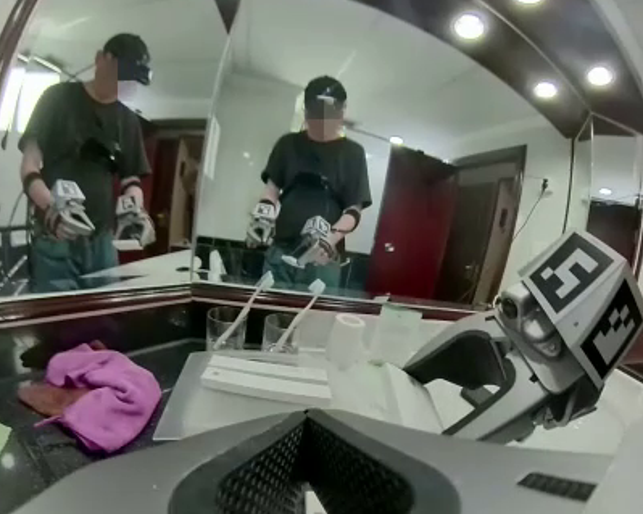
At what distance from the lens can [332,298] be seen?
53.1 cm

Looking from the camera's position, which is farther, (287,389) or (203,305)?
(203,305)

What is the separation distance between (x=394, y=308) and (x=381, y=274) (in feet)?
5.198

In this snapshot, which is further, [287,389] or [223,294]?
[223,294]

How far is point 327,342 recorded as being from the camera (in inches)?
20.01

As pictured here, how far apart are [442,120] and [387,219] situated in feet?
3.022

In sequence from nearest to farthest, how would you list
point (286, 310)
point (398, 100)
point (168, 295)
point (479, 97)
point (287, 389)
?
point (287, 389) → point (168, 295) → point (286, 310) → point (479, 97) → point (398, 100)

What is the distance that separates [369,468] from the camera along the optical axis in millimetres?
55

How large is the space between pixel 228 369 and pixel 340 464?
0.306 meters

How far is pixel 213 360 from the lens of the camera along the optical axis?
1.096 ft

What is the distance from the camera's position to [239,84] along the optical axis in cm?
159.2

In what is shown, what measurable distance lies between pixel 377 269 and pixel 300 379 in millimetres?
1815

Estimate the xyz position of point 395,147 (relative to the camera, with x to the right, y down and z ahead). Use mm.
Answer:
(632, -938, 1987)

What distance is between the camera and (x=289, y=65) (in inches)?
57.61

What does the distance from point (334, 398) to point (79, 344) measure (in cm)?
45.2

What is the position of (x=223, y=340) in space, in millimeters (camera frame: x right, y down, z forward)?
(-181, 153, 407)

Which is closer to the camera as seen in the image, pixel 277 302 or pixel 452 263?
pixel 277 302

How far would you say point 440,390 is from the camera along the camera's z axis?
451 millimetres

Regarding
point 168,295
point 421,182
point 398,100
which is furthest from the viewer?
point 421,182

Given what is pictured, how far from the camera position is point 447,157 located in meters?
2.163

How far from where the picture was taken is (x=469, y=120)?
162.2cm

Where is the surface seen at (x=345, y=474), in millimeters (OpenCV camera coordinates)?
(10, 74, 64)

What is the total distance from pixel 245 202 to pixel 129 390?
170.5 centimetres
